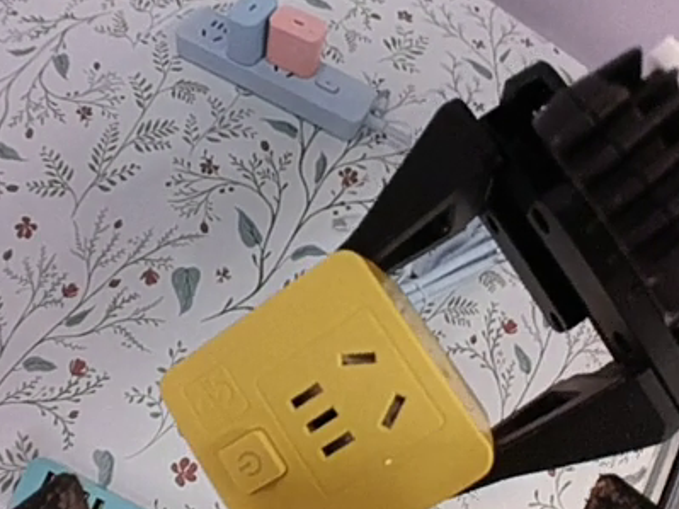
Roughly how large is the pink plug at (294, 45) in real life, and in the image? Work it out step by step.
Physical span: about 4.7 cm
Edges: (290, 70), (300, 11)
Apparent span = sqrt((300 - 290)^2 + (70 - 11)^2) = 60 px
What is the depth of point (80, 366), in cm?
33.5
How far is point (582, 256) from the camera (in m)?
0.136
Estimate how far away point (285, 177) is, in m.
0.432
